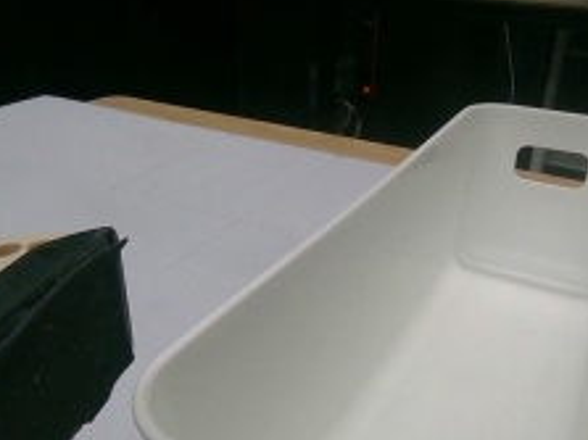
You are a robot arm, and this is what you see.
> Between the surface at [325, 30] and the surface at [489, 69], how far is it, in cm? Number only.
58.7
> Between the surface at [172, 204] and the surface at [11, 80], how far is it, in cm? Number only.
112.1
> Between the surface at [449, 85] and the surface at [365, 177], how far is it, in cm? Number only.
135.7
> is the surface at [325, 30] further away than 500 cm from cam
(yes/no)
No
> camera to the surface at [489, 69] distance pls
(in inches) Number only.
67.3
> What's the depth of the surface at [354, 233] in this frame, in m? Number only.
0.208
